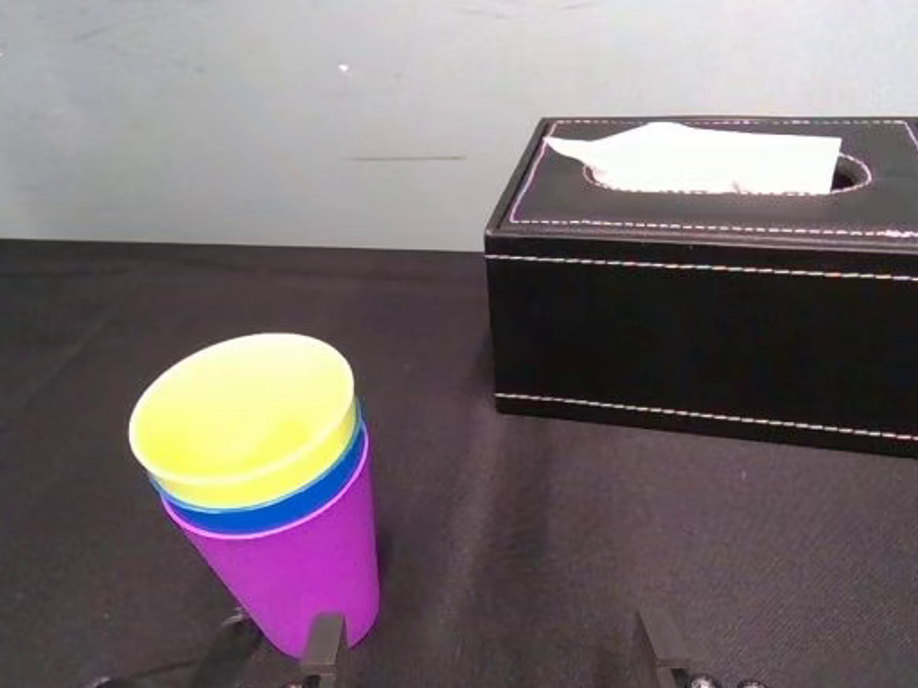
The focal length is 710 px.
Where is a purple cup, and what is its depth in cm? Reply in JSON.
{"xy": [304, 568], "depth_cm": 20.8}
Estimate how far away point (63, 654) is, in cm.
26.4
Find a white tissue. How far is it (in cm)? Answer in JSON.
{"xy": [651, 158], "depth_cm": 29.9}
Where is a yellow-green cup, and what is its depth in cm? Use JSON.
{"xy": [248, 419], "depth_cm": 23.2}
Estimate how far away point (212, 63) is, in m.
0.695
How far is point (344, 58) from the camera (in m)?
0.658
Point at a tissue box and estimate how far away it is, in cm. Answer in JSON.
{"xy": [836, 320], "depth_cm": 25.9}
